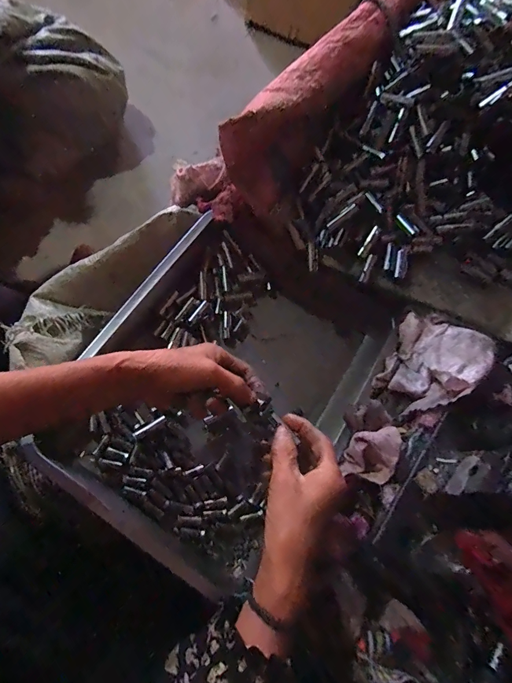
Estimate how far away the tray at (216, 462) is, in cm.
42.9
